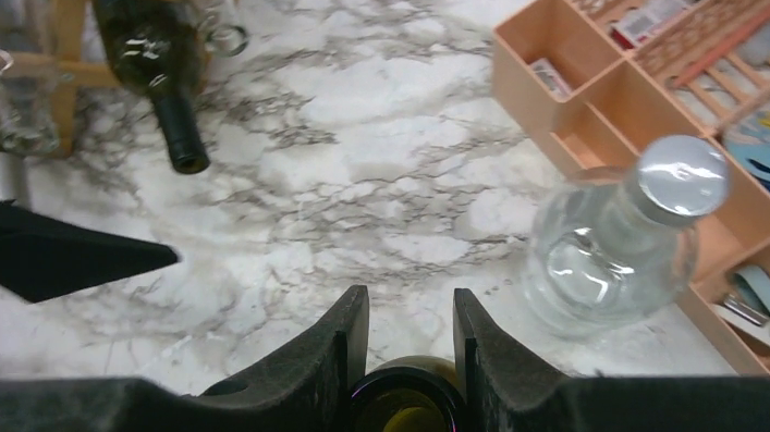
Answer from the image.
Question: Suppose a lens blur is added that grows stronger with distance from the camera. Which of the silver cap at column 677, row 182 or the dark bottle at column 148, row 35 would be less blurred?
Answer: the silver cap

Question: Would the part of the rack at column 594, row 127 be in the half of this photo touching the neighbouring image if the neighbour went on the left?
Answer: no

